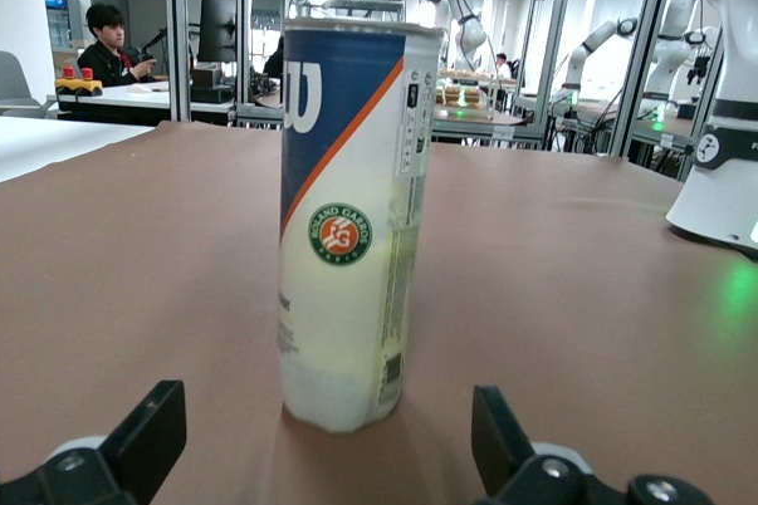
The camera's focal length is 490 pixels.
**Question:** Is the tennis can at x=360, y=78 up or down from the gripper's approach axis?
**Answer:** up

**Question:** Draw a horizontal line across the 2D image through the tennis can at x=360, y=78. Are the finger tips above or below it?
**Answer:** below

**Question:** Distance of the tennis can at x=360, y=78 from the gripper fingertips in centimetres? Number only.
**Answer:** 12.8

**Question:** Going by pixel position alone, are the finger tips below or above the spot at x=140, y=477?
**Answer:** above

